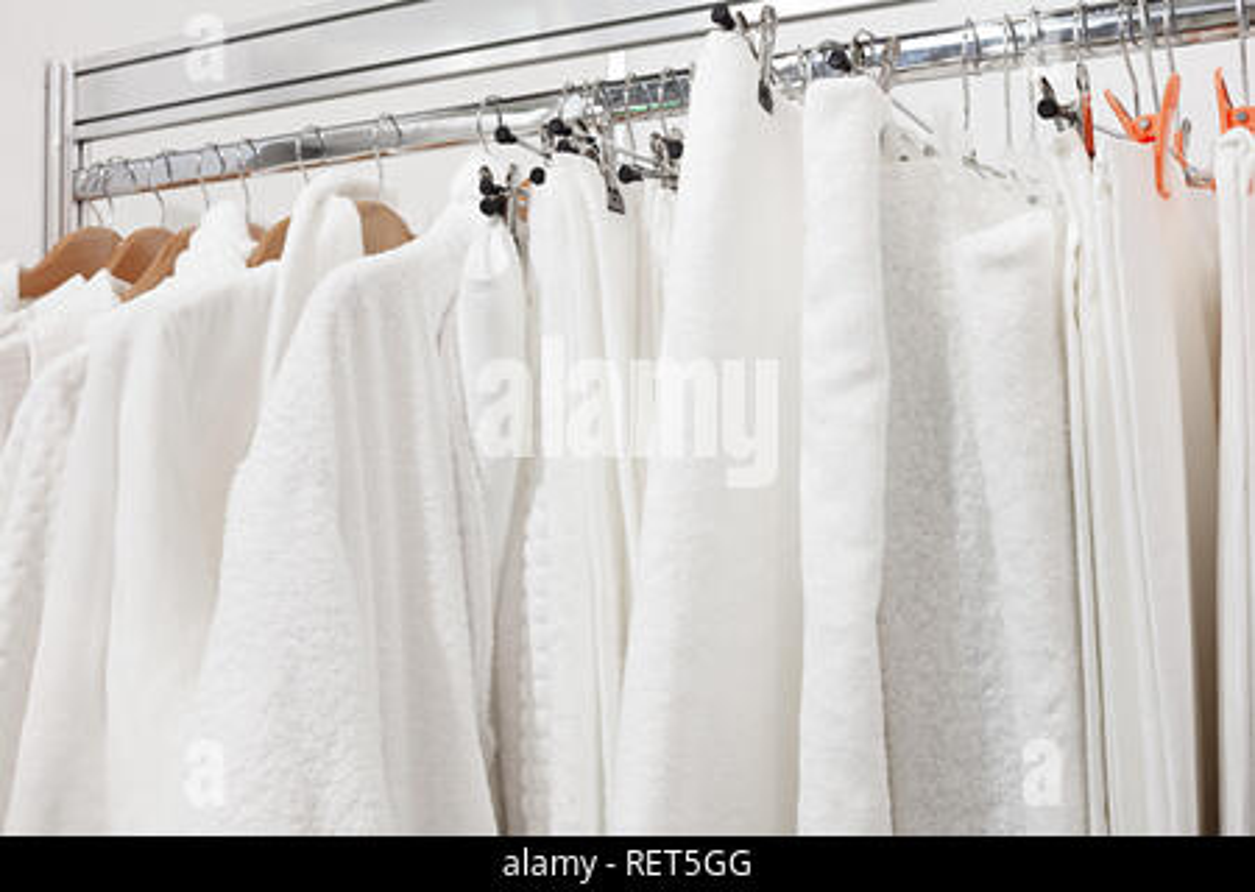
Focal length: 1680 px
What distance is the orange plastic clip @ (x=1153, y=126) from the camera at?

The depth is 127.7 cm.

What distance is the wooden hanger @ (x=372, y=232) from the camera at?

The depth is 149.1 cm.

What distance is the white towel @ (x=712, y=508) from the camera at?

The depth is 112.3 cm.

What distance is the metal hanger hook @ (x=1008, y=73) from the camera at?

The depth is 134.8 cm.

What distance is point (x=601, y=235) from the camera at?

The depth is 126.6 cm.

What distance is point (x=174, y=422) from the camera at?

The depth is 123.9 cm.

